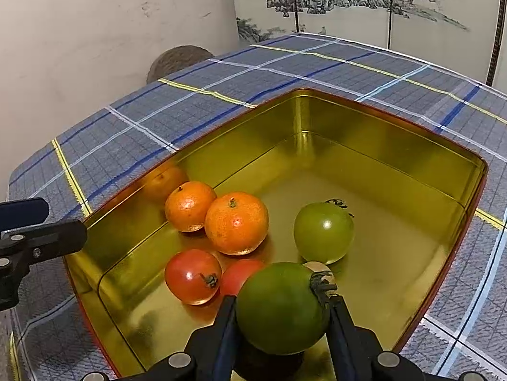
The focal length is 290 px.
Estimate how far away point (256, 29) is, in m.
1.379
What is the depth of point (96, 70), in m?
1.131
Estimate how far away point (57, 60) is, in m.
0.942
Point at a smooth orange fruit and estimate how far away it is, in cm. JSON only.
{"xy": [236, 217], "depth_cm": 17.1}
